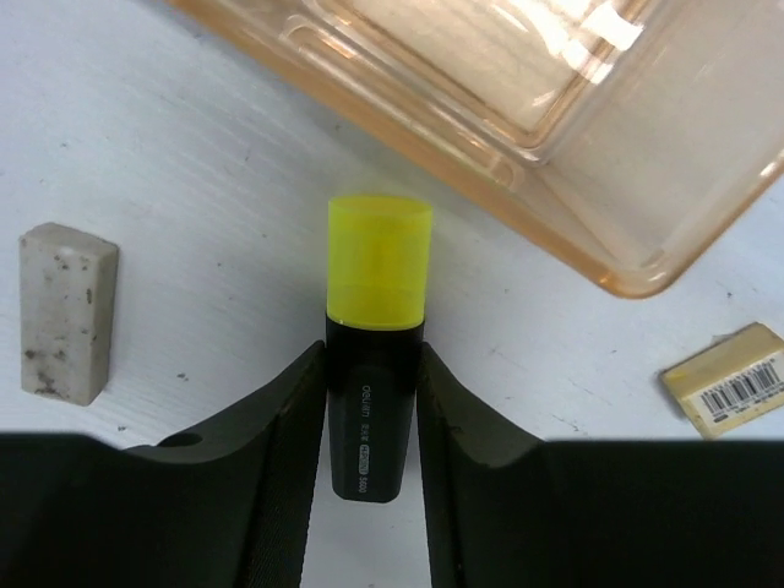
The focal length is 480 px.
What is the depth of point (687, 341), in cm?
14.6
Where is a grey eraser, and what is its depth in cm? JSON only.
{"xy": [66, 263], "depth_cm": 12.7}
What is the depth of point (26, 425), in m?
0.168
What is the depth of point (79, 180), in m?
0.127
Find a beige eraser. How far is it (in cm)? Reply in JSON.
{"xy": [728, 385], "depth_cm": 13.7}
